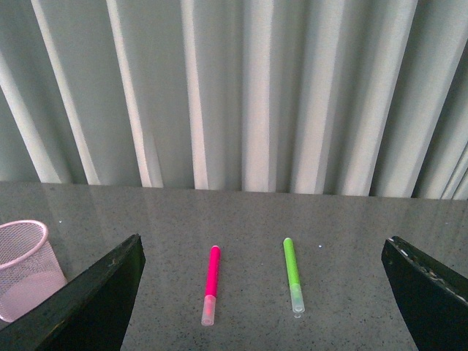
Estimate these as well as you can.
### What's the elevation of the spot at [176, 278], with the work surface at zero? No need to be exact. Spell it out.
Zero inches

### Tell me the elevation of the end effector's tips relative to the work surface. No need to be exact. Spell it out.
Ten inches

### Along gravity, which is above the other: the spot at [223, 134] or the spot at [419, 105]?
The spot at [419, 105]

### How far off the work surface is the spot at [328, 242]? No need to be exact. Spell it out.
Zero inches

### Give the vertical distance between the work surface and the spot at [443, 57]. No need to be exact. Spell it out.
Eleven inches

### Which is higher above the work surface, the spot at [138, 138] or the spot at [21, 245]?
The spot at [138, 138]

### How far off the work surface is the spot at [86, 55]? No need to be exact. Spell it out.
Eleven inches

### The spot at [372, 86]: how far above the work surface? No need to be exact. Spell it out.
Nine inches

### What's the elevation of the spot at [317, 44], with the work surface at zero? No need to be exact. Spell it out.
Twelve inches

